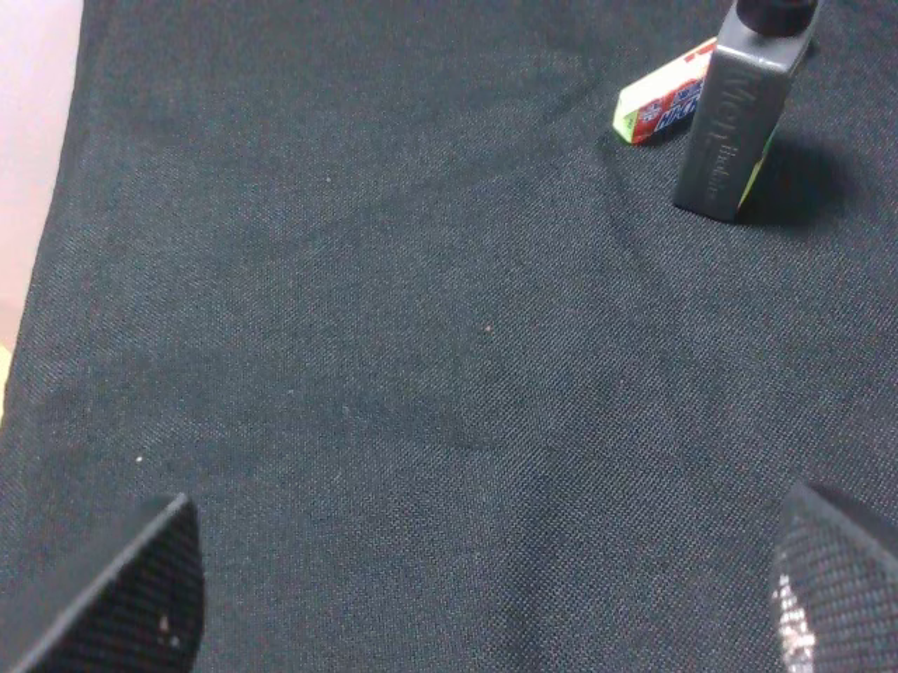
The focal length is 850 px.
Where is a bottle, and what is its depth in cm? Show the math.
Pixel: (765, 34)
Endpoints: (705, 87), (779, 115)
Apparent span = √((779 − 705)² + (115 − 87)²) = 79 px
True span ≈ 3.4 cm
Distance from the camera = focal length × true span / apparent span = 850 × 3.4 / 79 = 36.6 cm
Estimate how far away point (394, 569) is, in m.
0.359
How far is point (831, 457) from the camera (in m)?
0.376
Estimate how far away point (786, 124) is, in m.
0.475
